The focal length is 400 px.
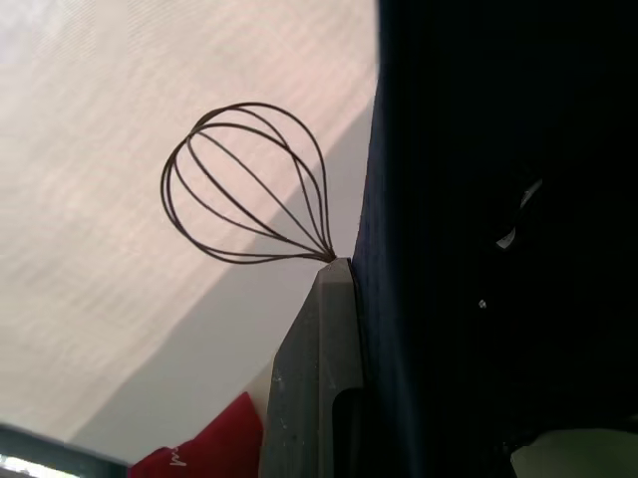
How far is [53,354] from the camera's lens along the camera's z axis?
2.115 feet

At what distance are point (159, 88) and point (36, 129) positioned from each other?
177mm

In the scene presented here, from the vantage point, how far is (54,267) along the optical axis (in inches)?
23.66

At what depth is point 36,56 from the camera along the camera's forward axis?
51.4cm

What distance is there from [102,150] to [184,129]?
122mm

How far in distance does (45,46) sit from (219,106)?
23.3 centimetres

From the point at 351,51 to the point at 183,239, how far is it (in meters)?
0.40

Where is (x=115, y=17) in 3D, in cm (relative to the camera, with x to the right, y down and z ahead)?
(-27.4, -30.1, 52.2)

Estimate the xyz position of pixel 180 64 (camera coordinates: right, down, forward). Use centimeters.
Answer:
(-19.9, -25.4, 56.1)

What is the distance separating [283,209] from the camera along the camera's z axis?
665mm

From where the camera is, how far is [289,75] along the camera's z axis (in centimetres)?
60.4

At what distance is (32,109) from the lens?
0.53 m

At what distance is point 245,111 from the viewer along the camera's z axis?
60.8 centimetres

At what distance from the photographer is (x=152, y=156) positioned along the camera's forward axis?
0.59m

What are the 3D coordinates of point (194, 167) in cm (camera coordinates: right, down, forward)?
(-19.4, -11.4, 61.2)

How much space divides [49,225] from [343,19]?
542 mm

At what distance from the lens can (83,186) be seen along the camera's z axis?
0.58 meters

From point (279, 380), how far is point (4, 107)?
2.125ft
